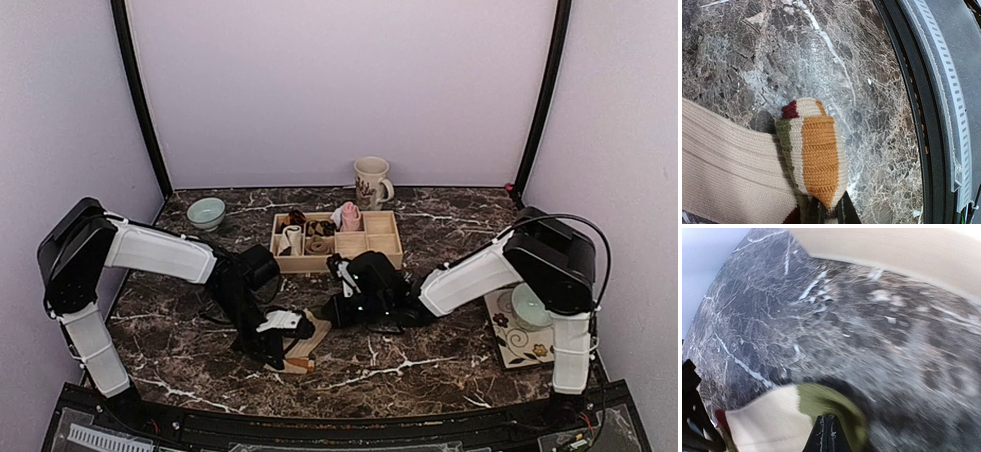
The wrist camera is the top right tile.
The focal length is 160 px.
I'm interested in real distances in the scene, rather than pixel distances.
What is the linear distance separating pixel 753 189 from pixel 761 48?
97 mm

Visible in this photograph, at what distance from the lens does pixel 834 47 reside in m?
0.12

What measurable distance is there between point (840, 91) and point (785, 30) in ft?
0.21

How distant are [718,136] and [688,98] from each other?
0.04 meters

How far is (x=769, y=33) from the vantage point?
10.8 cm

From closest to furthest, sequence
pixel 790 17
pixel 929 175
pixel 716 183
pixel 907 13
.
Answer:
pixel 716 183, pixel 790 17, pixel 929 175, pixel 907 13

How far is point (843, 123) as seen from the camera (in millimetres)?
116

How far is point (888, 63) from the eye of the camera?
0.456 feet

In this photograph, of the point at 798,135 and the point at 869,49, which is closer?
the point at 798,135

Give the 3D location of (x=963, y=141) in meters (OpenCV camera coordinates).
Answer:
(0.189, 0.040, 0.165)

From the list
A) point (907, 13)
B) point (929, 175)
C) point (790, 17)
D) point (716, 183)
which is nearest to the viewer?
point (716, 183)

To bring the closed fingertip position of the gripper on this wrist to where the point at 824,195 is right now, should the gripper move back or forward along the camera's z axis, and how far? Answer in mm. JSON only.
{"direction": "back", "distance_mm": 18}

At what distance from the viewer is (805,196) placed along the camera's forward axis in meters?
0.09

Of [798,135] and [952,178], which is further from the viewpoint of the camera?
[952,178]

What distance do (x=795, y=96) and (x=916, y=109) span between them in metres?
0.12

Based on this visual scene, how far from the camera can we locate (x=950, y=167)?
0.15 meters

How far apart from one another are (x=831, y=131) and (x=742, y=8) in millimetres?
125

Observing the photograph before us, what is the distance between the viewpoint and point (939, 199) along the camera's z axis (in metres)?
0.14

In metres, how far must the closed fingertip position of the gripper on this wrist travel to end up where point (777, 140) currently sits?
0.05

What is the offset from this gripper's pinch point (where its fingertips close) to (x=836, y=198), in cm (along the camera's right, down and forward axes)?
(0.2, -1.0, -1.9)

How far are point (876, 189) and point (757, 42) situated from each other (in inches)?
5.85

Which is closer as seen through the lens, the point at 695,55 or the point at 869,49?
the point at 695,55

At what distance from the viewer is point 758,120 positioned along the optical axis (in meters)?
0.10

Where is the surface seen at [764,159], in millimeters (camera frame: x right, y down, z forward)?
(-38, 28, 89)

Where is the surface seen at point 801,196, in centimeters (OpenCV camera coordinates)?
(-1.6, 5.1, 8.8)

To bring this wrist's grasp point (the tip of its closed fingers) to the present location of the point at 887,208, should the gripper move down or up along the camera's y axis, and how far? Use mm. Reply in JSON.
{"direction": "down", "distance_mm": 31}

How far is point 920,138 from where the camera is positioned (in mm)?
139
